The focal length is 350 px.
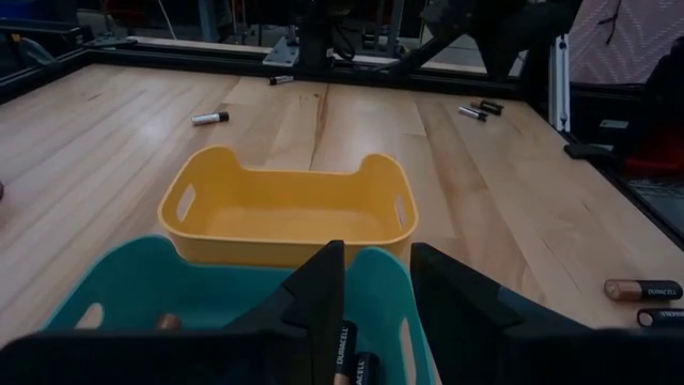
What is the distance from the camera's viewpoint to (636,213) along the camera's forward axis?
1.106ft

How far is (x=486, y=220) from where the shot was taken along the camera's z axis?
12.29 inches

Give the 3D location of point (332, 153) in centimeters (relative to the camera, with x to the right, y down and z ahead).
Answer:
(-1.3, -4.8, 38.8)

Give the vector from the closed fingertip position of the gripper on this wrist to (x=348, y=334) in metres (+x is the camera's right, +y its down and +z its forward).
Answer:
(-0.008, 0.058, 0.084)

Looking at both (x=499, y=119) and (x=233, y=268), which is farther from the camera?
(x=499, y=119)

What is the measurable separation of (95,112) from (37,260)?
25.5 centimetres

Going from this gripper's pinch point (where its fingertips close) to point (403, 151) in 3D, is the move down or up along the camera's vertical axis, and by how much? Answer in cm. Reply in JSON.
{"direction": "up", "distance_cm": 7.1}

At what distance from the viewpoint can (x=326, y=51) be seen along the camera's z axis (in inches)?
21.97

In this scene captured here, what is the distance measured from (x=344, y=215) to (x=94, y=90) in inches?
16.72

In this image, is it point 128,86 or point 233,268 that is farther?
point 128,86

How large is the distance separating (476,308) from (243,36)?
11.135 ft

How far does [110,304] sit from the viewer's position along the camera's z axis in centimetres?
16.9

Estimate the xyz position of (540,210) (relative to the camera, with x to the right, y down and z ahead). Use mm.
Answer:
(188, 14, 331)

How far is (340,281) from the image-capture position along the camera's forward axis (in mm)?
82

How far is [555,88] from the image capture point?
0.501 meters

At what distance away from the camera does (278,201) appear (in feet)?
0.954

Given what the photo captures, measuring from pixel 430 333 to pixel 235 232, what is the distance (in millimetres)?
210

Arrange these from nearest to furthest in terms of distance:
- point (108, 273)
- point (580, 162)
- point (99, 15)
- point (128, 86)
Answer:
point (108, 273), point (580, 162), point (128, 86), point (99, 15)

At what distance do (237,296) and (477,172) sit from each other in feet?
0.927

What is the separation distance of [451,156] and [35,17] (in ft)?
10.260

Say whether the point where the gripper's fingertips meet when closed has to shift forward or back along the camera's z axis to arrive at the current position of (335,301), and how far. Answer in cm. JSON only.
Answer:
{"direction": "back", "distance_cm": 3.3}

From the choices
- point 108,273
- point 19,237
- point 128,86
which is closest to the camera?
point 108,273

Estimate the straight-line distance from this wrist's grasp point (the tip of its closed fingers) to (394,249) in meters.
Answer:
0.090

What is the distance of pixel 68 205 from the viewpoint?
0.285 meters

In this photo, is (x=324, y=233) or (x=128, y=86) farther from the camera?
(x=128, y=86)

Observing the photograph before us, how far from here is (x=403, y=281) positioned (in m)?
0.174

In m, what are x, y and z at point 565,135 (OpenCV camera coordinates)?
(0.306, -0.084, 0.475)
